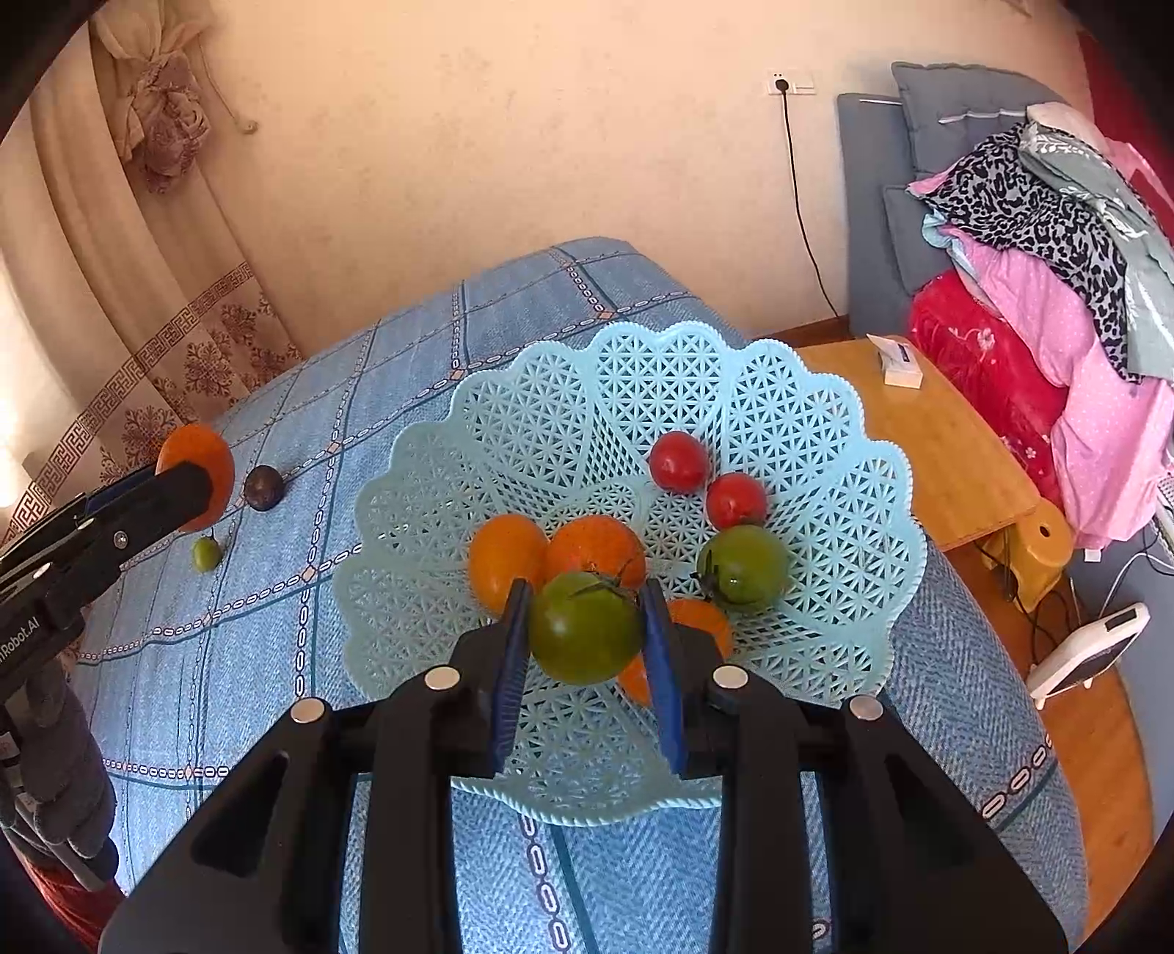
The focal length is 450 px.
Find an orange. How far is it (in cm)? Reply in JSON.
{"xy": [507, 551], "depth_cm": 17.3}
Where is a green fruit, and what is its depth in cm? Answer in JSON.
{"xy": [585, 624], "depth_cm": 10.3}
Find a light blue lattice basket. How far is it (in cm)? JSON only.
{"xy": [548, 439], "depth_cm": 23.5}
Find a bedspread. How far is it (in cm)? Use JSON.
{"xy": [254, 647], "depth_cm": 22.5}
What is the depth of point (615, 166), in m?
0.942
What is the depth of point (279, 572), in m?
0.265
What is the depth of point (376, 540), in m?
0.174
